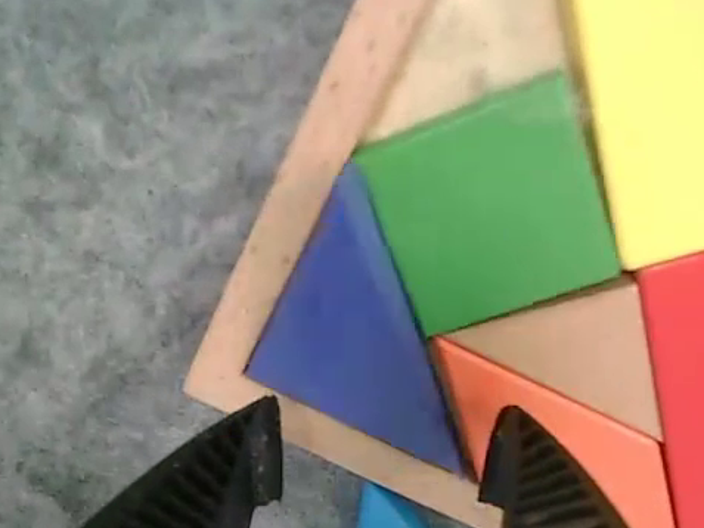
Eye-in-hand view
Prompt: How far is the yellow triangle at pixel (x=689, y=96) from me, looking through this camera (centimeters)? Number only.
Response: 10.7

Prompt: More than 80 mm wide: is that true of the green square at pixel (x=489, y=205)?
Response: No.

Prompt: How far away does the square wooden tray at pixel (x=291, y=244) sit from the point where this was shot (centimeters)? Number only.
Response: 12.4

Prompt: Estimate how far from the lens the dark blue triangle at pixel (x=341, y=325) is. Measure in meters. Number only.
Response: 0.130

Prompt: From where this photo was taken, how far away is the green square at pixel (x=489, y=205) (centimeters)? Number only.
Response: 11.7

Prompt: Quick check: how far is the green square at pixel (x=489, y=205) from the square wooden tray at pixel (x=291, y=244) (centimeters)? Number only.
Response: 3.6

